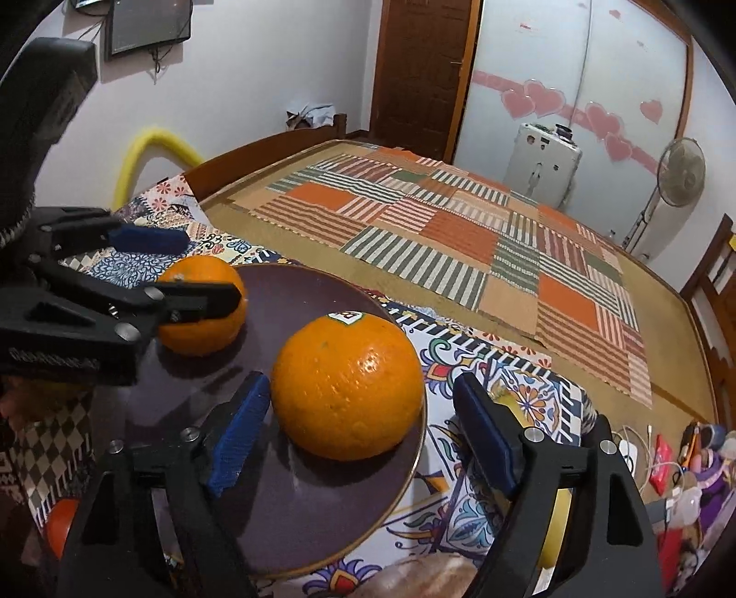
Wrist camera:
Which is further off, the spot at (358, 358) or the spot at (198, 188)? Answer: Looks like the spot at (198, 188).
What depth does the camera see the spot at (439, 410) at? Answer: Maybe 0.159m.
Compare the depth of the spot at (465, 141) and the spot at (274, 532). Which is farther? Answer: The spot at (465, 141) sits farther back.
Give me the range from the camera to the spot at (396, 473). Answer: 0.110m or so.
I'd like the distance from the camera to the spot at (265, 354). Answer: It's about 0.164m away.
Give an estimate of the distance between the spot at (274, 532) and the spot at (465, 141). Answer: About 2.075m.
